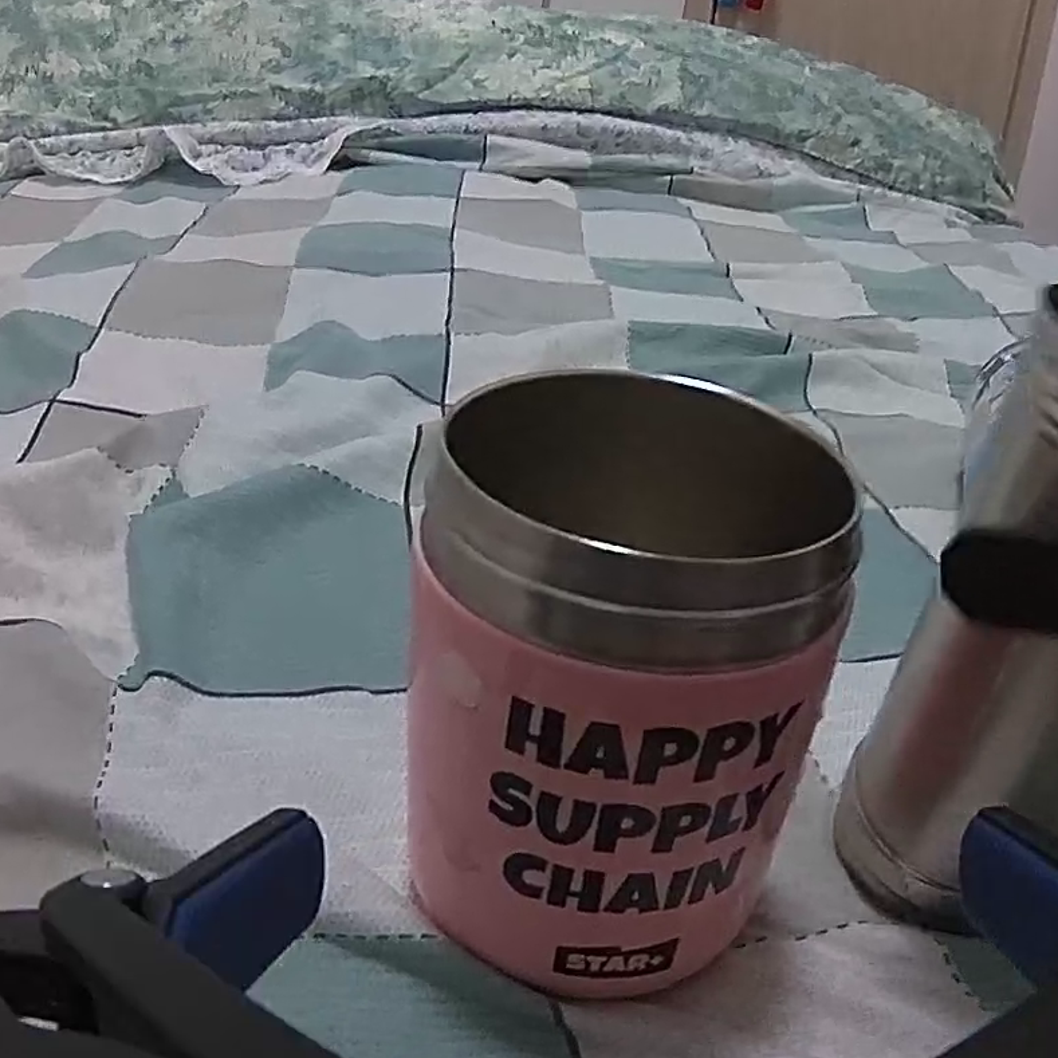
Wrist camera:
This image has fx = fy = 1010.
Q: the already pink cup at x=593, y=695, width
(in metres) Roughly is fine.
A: approx. 0.07 metres
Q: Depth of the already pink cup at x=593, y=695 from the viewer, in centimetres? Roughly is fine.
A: approx. 16 centimetres
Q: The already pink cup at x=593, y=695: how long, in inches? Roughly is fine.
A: approx. 5 inches
